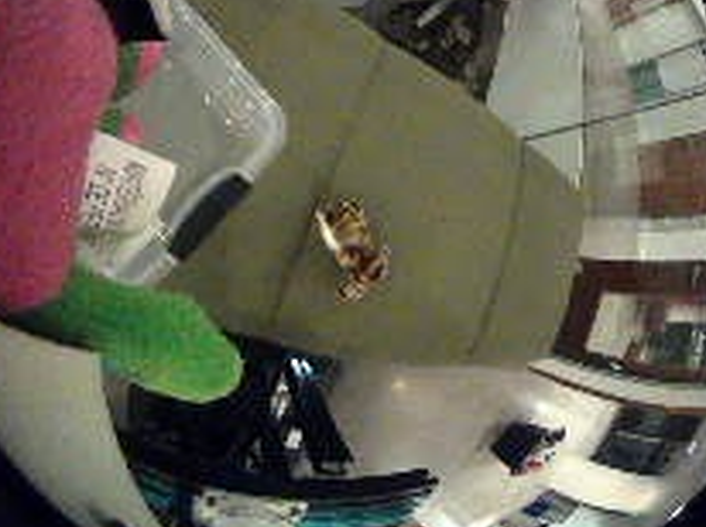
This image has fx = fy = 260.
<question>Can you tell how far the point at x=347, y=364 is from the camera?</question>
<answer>759mm</answer>
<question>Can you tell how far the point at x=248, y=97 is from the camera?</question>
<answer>256mm</answer>
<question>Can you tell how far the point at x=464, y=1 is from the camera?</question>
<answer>3249mm</answer>
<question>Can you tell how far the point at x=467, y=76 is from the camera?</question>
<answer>3662mm</answer>
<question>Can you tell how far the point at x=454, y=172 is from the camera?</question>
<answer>598mm</answer>
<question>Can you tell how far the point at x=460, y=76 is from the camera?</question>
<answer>3680mm</answer>
